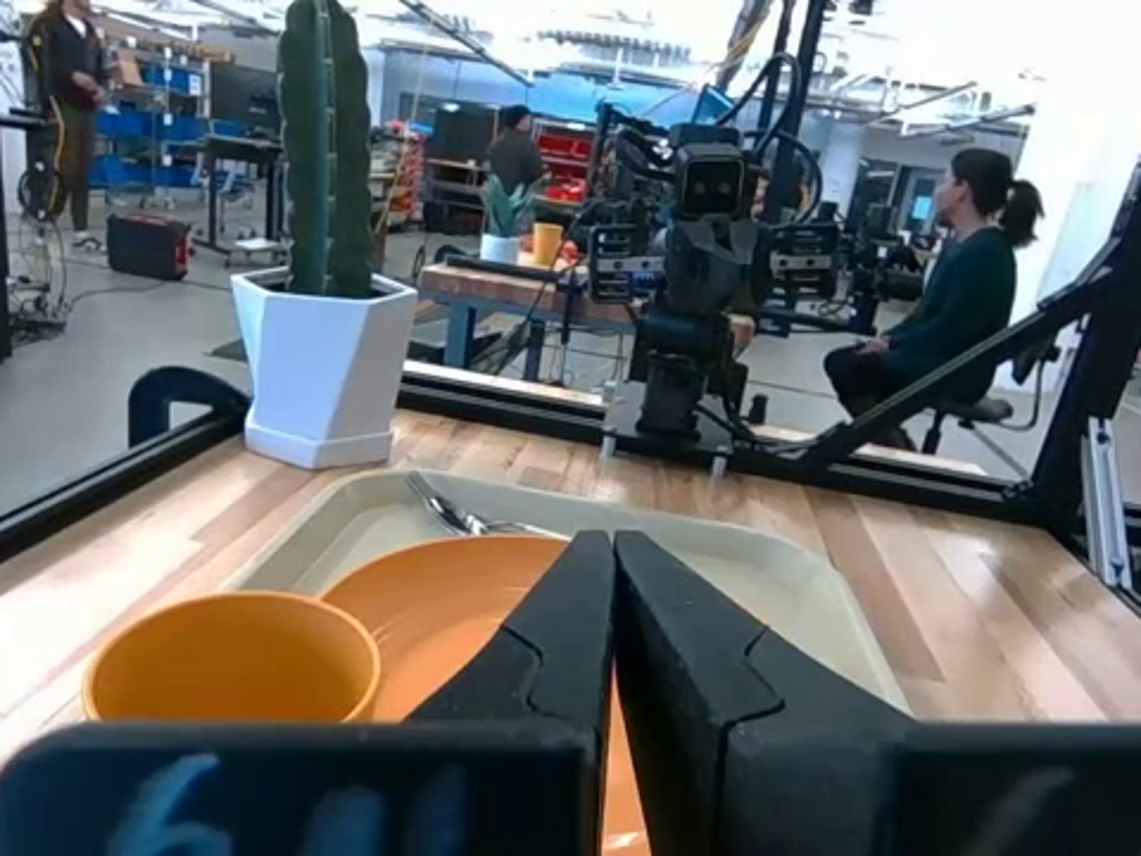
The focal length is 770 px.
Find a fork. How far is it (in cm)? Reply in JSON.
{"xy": [443, 514], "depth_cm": 56.7}
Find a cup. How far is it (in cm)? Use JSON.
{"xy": [243, 655], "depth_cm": 25.2}
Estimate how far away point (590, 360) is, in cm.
208.2
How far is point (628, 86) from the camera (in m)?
4.175
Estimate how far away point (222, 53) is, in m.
4.496
